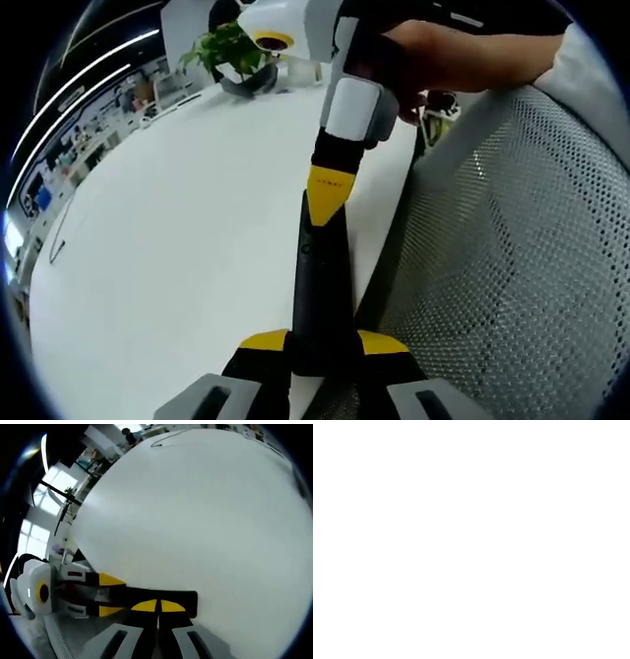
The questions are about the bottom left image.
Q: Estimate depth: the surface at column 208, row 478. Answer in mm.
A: About 162 mm.
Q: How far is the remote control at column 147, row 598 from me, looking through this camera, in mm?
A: About 132 mm.
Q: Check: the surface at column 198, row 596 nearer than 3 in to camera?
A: No.
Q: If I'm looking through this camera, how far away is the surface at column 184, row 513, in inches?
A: About 6.5 in.
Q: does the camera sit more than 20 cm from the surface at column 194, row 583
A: No.
